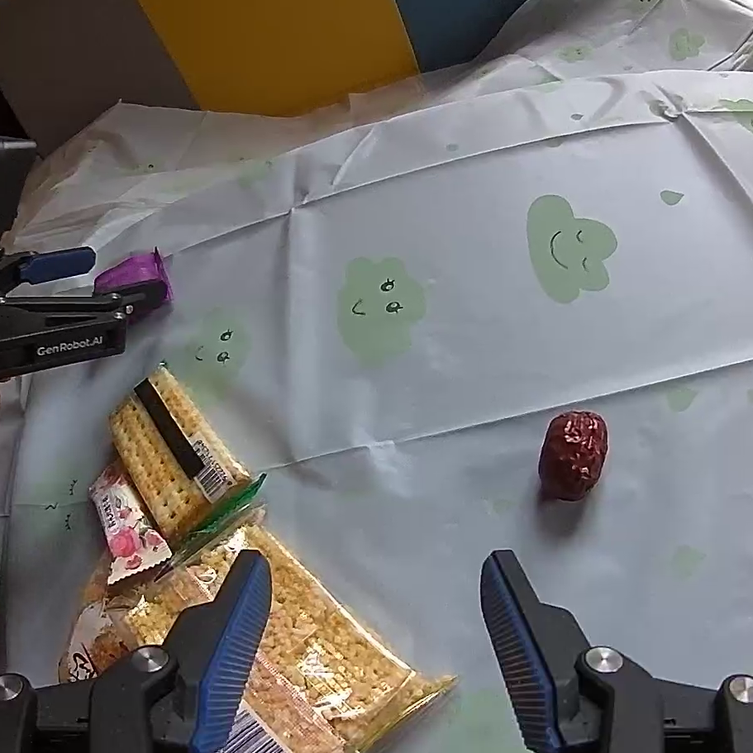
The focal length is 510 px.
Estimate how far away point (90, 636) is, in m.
0.193
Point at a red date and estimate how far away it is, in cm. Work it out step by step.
Position in the image: (574, 454)
Edge pixels: (572, 502), (575, 410)
Size in pixels = √((575 - 572)² + (502 - 410)²) = 92 px
Actual size ≈ 3.3 cm
Depth = focal length × actual size / size in pixels = 510 × 3.3 / 92 = 18.3 cm
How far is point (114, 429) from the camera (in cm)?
24.9
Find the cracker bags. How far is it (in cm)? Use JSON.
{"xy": [315, 636], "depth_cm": 16.5}
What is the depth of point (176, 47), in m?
0.628
